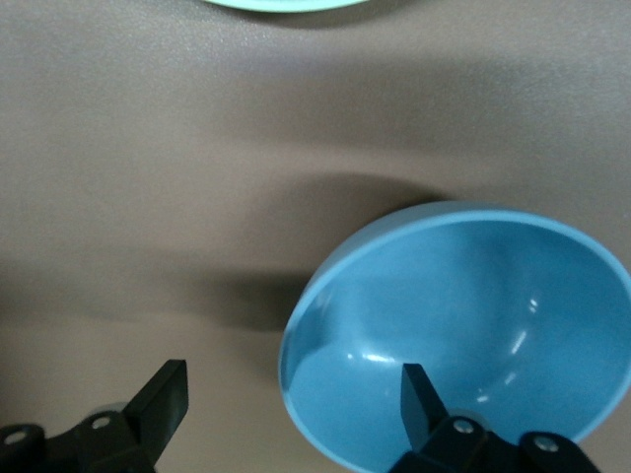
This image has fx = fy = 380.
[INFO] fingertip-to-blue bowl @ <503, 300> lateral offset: 9.9cm right
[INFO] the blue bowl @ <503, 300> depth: 18.3cm
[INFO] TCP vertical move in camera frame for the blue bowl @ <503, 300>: up
